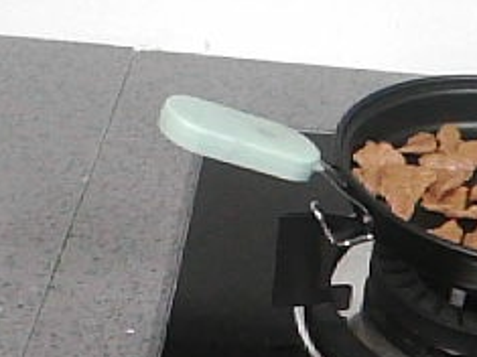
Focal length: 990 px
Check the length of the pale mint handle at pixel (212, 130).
6.5 centimetres.
